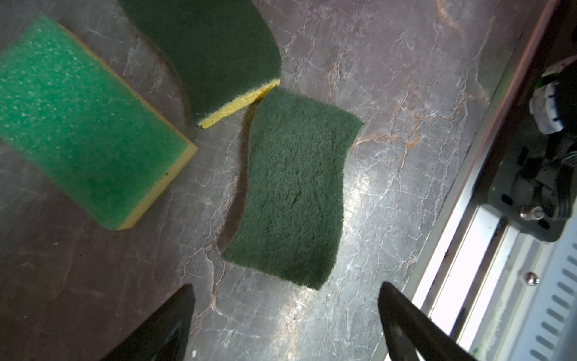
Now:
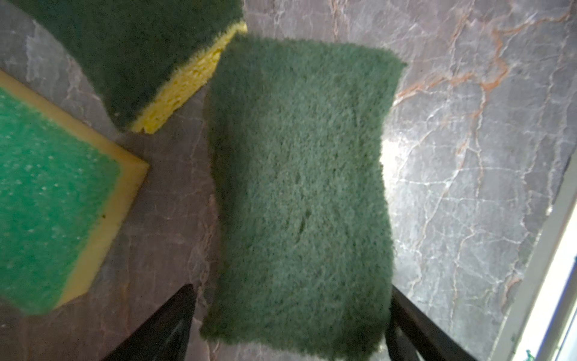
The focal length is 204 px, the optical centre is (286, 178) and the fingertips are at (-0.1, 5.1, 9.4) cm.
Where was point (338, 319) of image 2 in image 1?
[307, 259]
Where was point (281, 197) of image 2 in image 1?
[286, 181]
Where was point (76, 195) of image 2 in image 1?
[156, 156]
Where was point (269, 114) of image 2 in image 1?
[286, 133]
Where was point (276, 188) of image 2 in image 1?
[284, 175]
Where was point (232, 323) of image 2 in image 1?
[243, 252]
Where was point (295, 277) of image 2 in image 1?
[286, 229]
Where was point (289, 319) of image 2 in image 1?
[278, 255]
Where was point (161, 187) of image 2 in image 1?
[203, 165]
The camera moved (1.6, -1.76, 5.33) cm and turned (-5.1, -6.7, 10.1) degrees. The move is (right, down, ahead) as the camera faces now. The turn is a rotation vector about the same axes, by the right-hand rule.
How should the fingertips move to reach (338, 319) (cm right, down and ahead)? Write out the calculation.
Same point in image 1: (307, 259)
Lens distortion: small
Corrected for the turn = (307, 259) rotated by (5.1, 6.7, -10.1) degrees = (343, 233)
Disparity in y = 233 - 319 = -86 px
Pixels from centre = 233 - 178 = 55 px
Depth = (focal length · move down - pixels from centre · move ahead) / disparity = (204 · (-1.76) - 55 · 5.33) / (-86) = (-359.04 - 293.15) / (-86) = -652.19 / (-86) = 7.6 cm
Right of the camera ≈ 2.0 cm
Down from the camera ≈ 4.9 cm
From the fingertips = (right, down, depth) - fingertips = (2.0, 4.9, 7.6) - (-0.1, 5.1, 9.4) = (2.1, -0.2, -1.8) cm
Would the fingertips close on that exact spot? maybe
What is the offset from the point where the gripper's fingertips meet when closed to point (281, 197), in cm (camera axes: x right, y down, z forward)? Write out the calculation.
Same point in image 1: (286, 181)
Lens distortion: small
Corrected for the turn = (286, 181) rotated by (5.1, 6.7, -10.1) degrees = (309, 161)
Disparity in y = 161 - 197 = -36 px
Pixels from centre = 161 - 178 = -17 px
Depth = (focal length · move down - pixels from centre · move ahead) / disparity = (204 · (-1.76) - (-17) · 5.33) / (-36) = (-359.04 - (-90.61)) / (-36) = -268.43 / (-36) = 7.5 cm
Right of the camera = (x - centre x) · depth / focal length = (281 - 286) · 7.5 / 204 = -0.2 cm
Down from the camera = (y - centre y) · depth / focal length = (197 - 178) · 7.5 / 204 = 0.7 cm
From the fingertips = (right, down, depth) - fingertips = (-0.2, 0.7, 7.5) - (-0.1, 5.1, 9.4) = (-0.1, -4.4, -1.9) cm
Would the fingertips close on that exact spot? no
